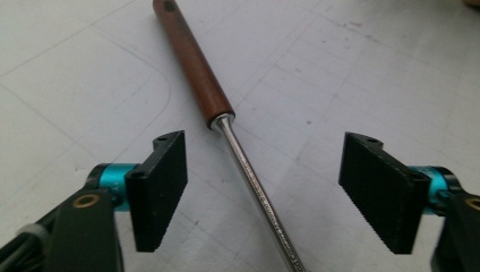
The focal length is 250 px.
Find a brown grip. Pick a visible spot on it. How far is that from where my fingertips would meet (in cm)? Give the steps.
Where the fingertips would meet: at (261, 152), depth ≈ 11.4 cm
Brown grip: at (212, 101), depth ≈ 13.3 cm
Forward = object depth - fingertip depth = 13.3 - 11.4 = 1.9 cm
Right of the fingertips ≈ -2.5 cm
Down from the fingertips ≈ -2.6 cm
Distance = √(forward² + right² + down²) = √(1.9² + (-2.5)² + (-2.6)²) = 4.1 cm
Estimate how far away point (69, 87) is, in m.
0.154
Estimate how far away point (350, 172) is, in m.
0.095
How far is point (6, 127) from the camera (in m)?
0.137
